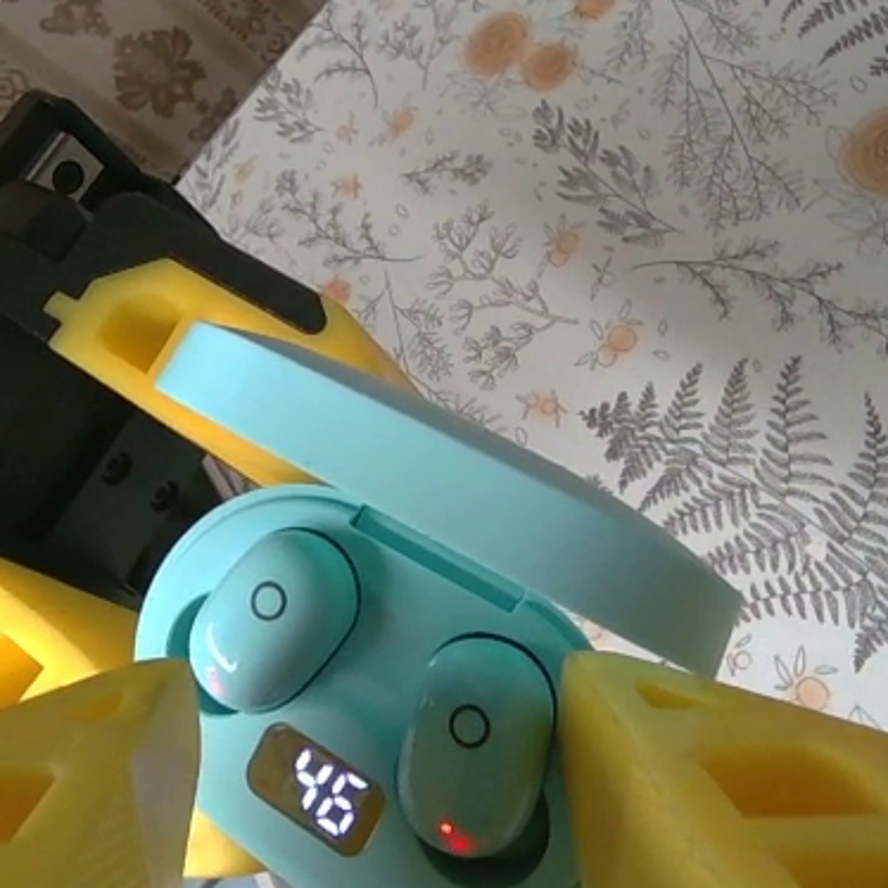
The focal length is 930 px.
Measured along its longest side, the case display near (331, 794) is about 0.6 in.
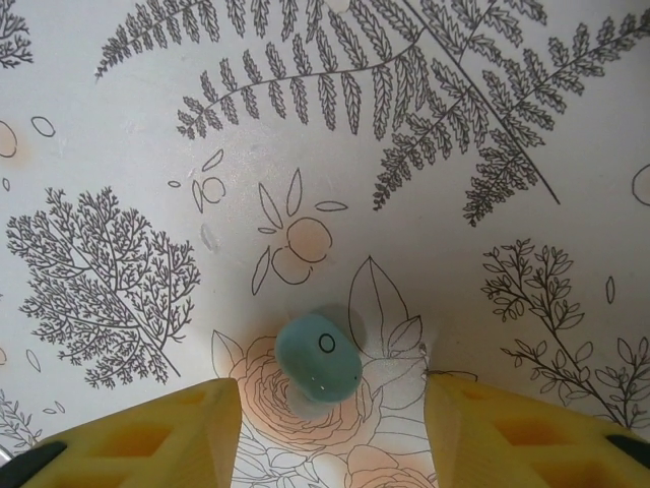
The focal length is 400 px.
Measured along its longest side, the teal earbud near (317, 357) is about 0.9 in.
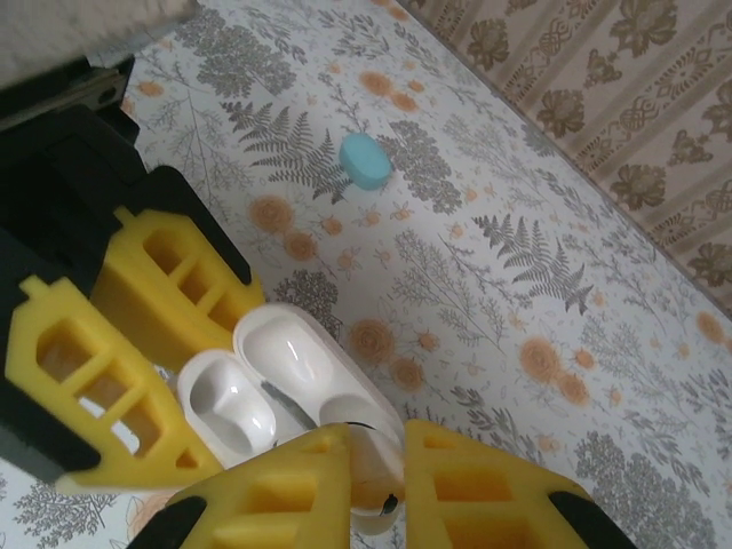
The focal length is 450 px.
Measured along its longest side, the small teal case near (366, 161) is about 2.4 in.
